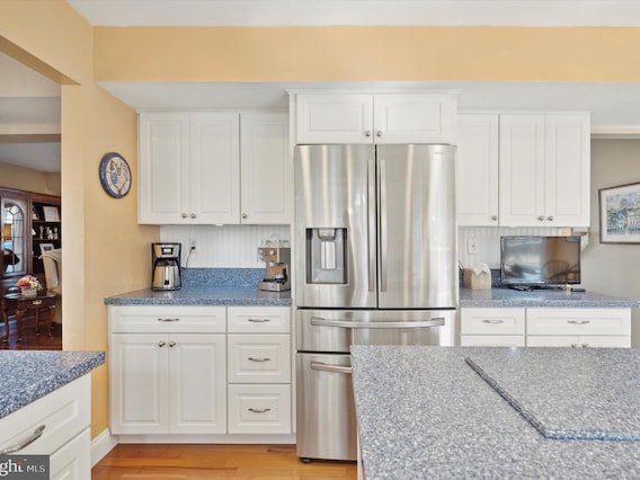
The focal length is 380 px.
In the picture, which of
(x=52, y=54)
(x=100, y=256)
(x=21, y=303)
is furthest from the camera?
(x=21, y=303)

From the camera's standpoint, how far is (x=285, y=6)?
2.09 metres

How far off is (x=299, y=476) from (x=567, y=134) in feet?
9.21

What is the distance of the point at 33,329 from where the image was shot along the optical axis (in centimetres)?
570

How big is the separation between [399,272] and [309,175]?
785 millimetres

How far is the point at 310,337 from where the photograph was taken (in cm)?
229

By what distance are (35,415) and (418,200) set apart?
6.36 feet

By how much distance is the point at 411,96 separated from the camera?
2348 mm

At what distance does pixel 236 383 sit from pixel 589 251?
3790 millimetres

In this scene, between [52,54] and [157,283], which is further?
[157,283]

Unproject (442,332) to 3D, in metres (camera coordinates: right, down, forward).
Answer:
(0.73, 0.55, 2.26)

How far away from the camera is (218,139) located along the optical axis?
109 inches

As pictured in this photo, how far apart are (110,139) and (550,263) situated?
3230 millimetres

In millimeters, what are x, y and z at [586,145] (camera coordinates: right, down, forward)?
(1871, -660, 2639)

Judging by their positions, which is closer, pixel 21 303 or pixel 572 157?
pixel 572 157

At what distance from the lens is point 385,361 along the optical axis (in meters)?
1.17

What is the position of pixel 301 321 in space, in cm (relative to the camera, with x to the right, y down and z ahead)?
(-11, 49, 230)

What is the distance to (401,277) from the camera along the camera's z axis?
226cm

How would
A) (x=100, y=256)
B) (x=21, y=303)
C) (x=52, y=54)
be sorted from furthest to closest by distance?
(x=21, y=303) > (x=100, y=256) > (x=52, y=54)

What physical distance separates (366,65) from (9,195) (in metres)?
6.41

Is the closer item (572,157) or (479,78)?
(479,78)

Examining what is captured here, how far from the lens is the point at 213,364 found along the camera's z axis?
94.8 inches

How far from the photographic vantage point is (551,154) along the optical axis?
8.68 ft
